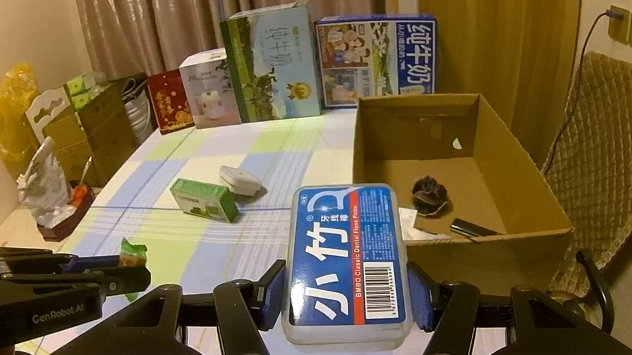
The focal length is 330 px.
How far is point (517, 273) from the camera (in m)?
0.283
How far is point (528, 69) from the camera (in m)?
0.788
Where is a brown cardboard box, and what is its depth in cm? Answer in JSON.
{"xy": [406, 137], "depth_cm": 56.3}
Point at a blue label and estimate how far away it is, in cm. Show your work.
Pixel: (345, 270)
Opposite edges: (292, 257), (398, 253)
Apparent size = sqrt((398 - 292)^2 + (257 - 253)^2) = 106 px
Real size ≈ 4.4 cm
Distance = focal length * real size / apparent size = 330 * 4.4 / 106 = 13.7 cm
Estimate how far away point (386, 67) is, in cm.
72.2
